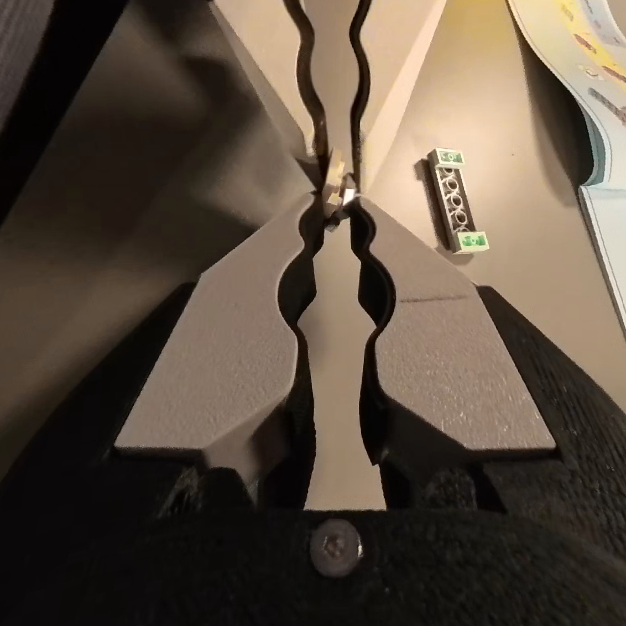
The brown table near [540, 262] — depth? 21.0 cm or so.
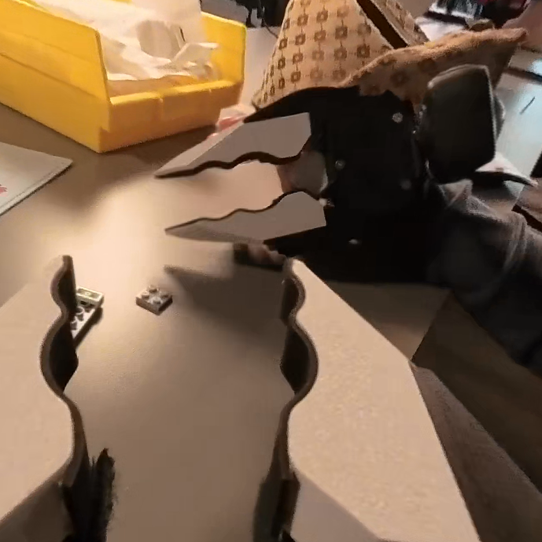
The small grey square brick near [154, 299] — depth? 26.2 cm or so.
